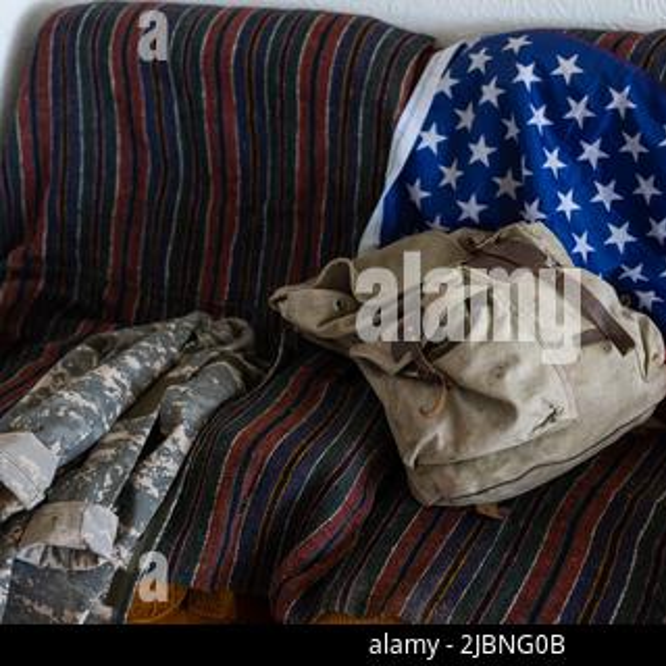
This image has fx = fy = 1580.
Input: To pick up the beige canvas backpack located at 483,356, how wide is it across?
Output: I'd estimate 1.2ft.
